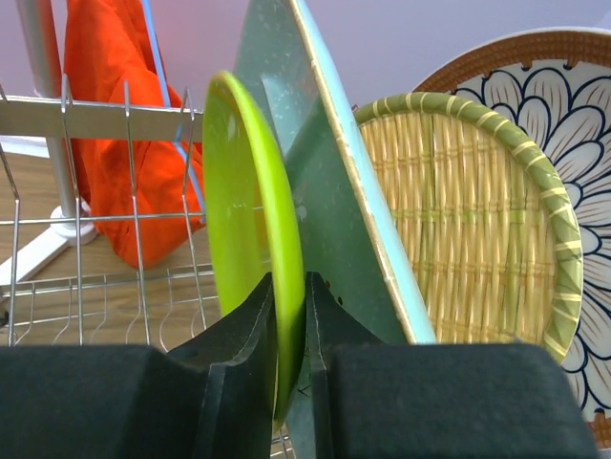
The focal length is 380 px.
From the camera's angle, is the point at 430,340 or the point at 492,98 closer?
the point at 430,340

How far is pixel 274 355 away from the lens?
0.12 m

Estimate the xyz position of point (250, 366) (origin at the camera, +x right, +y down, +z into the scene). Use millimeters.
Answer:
(-12, 28, 76)

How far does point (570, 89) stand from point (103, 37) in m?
0.31

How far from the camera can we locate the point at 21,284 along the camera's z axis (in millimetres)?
460

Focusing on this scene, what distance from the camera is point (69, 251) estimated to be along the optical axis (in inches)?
20.22

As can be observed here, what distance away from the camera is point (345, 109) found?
0.12 m

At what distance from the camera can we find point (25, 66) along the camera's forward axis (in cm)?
48.0

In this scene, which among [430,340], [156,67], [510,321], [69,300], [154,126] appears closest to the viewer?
[430,340]

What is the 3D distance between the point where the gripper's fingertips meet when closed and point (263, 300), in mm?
39

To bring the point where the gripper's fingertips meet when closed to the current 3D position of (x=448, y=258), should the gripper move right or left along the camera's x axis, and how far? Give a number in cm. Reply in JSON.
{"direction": "right", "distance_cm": 7.4}

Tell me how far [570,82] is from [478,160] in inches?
2.44

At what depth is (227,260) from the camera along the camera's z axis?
9.51 inches

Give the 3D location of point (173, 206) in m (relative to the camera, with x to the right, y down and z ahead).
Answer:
(-0.107, -0.020, 0.296)

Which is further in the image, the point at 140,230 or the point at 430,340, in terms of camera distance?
the point at 140,230

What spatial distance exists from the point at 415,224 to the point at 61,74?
1.065 ft

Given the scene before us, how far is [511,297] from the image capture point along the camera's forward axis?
15.7 centimetres

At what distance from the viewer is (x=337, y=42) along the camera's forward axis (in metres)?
0.51

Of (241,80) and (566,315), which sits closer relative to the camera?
(566,315)

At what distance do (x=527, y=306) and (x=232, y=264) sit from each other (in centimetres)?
16.2

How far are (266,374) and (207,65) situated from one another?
0.51 meters

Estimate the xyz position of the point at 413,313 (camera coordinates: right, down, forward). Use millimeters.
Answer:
(28, 22, 100)

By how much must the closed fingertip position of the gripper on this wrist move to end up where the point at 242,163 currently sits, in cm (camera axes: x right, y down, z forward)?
(-3.1, -5.8, 6.3)

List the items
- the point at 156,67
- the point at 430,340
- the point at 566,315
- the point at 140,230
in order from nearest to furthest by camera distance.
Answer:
the point at 430,340 < the point at 566,315 < the point at 156,67 < the point at 140,230

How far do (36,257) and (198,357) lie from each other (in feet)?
1.72

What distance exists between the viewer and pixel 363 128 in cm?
21.5

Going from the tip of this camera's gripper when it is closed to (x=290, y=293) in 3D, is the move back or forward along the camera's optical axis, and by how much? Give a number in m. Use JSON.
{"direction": "back", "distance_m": 0.033}
